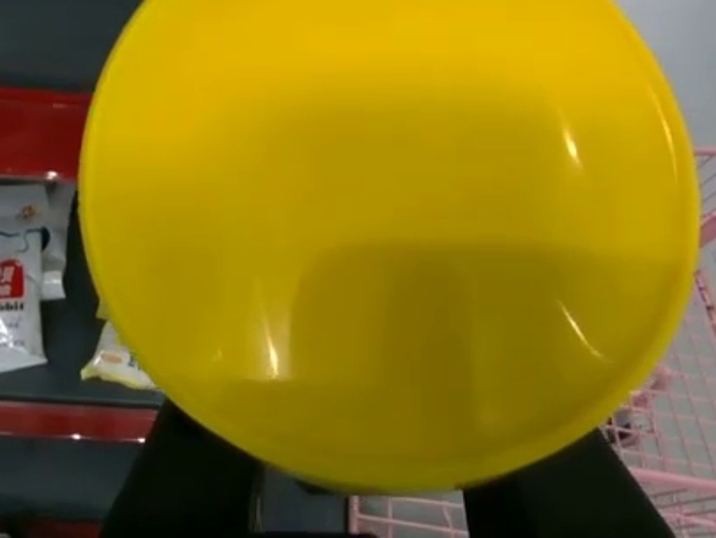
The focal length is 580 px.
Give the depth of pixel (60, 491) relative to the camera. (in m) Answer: Estimated at 0.896 metres.
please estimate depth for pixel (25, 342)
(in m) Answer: Pixel (25, 342) sits about 0.580 metres away.
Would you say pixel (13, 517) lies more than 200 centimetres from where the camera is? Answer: No
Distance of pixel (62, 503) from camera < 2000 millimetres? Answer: Yes
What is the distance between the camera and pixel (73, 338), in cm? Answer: The camera is 60.7 centimetres from pixel (73, 338).
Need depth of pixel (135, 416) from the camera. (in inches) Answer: Around 23.2 inches.
